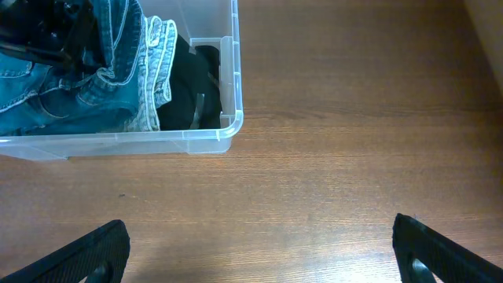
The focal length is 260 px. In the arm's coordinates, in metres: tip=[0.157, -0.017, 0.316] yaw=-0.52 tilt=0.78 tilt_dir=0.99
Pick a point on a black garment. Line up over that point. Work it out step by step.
Black garment: at (191, 112)
Spot straight below the gripper: (237, 234)
Offset right in the picture ≈ -0.074 m
Offset up in the picture ≈ 0.167 m
Picture right, in the arm's axes = (cos(yaw), sin(yaw)) = (cos(-0.52), sin(-0.52)) = (0.868, -0.497)
Picture up, in the arm's axes = (-sin(yaw), cos(yaw)) = (0.497, 0.868)
Move = offset right * picture right + offset up * picture up = -0.074 * (0.868, -0.497) + 0.167 * (0.497, 0.868) = (0.019, 0.182) m
Target = tip + move = (0.157, -0.017) + (0.019, 0.182) = (0.176, 0.165) m
Distance to move = sqrt(0.019^2 + 0.182^2) = 0.183 m
Already lined up (within 0.02 m)? 0.183 >= 0.02, so no
